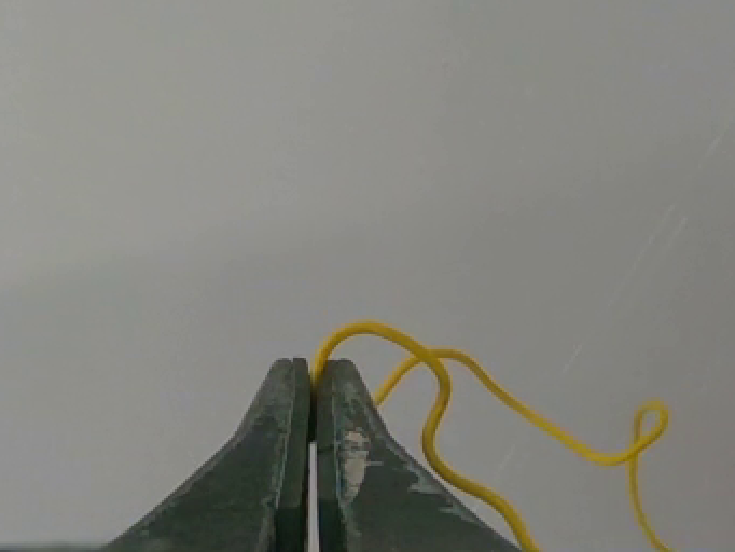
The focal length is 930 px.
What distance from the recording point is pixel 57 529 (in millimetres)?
563

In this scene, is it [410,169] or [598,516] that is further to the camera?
[598,516]

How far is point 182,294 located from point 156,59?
13.1 cm

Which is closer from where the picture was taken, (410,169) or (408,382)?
(410,169)

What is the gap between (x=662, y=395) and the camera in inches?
22.37

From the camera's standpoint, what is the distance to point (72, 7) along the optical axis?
466 millimetres

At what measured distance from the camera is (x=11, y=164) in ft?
1.608

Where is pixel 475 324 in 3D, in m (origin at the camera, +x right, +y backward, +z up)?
(0.062, -0.543, -0.028)

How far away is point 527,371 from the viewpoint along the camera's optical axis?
0.556m

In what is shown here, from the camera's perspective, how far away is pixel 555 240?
530mm

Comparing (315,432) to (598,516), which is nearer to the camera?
(315,432)

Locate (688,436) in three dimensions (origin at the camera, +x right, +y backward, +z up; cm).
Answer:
(19.6, -57.9, -9.8)

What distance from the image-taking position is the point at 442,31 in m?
0.488

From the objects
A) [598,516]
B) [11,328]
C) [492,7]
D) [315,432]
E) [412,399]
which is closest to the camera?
[315,432]

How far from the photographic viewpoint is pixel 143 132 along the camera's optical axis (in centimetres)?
49.1

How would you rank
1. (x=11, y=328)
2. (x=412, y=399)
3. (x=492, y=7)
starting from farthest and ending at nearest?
(x=412, y=399), (x=11, y=328), (x=492, y=7)

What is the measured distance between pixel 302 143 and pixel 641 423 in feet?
0.877

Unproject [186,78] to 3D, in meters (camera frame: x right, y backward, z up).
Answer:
(-0.096, -0.484, 0.104)

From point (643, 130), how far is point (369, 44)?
0.158 meters

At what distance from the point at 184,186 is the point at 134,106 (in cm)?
5.0

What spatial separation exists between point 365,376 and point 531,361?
9.8 centimetres

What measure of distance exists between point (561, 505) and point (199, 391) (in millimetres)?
236

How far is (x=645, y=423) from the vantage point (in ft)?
1.880
